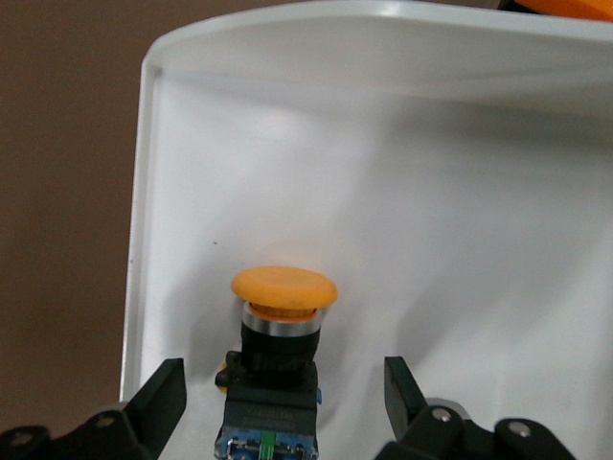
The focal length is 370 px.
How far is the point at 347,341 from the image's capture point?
159 millimetres

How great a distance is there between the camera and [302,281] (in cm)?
14.2

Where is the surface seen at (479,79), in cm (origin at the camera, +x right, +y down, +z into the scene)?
(5.8, -5.2, 12.6)

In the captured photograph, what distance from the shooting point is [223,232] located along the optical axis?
0.501ft

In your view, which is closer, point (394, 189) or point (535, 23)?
point (535, 23)

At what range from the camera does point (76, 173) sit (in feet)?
1.021

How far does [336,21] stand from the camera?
0.098 metres

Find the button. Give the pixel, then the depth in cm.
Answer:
(279,344), 13.1 cm

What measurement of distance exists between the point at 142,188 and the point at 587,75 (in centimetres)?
15.9

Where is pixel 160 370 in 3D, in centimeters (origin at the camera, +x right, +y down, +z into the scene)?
(-5.6, 5.2, 13.9)

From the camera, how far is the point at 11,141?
1.021 ft

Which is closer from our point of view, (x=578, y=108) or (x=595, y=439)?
(x=578, y=108)

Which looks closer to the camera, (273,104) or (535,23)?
(535,23)

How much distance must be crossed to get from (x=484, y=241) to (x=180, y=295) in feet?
0.424

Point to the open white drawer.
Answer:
[402, 192]

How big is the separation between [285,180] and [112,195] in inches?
8.85

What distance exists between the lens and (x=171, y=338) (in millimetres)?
156

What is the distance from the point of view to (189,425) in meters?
0.161

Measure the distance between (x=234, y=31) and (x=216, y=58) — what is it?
0.082 ft
